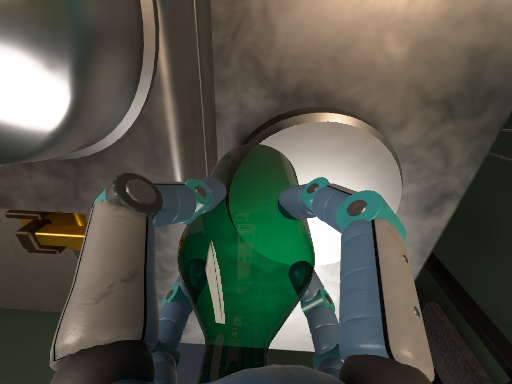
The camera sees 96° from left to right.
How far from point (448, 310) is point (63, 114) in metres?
1.94

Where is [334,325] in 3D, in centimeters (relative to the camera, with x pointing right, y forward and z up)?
(3.8, 11.2, -6.5)

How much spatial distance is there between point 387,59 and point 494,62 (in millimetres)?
152

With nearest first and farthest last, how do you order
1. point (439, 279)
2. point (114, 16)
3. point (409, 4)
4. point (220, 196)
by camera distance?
point (220, 196) → point (114, 16) → point (409, 4) → point (439, 279)

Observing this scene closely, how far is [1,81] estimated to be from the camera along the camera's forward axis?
11.9 cm

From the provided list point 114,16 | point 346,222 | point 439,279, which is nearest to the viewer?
point 346,222

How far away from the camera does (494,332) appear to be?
3.059 feet

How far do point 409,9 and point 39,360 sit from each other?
9.701ft

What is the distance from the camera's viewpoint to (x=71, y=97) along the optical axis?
0.462 ft

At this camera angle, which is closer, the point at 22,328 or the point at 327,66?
the point at 327,66

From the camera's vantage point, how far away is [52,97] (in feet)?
0.45

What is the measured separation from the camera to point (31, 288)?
6.690 feet

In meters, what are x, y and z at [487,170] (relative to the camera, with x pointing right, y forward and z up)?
(1.202, 1.196, 0.112)

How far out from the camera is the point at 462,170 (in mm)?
415

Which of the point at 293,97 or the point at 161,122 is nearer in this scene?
the point at 161,122

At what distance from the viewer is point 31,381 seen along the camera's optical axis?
1735 millimetres

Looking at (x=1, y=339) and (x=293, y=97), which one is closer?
(x=293, y=97)

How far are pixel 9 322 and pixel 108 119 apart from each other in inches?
123.23

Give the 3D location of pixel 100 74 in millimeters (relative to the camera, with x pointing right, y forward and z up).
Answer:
(-99, 147, 75)

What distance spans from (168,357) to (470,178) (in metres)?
0.55

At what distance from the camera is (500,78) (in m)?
0.34

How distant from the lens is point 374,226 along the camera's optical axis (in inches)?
2.34

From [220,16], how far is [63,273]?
2414mm
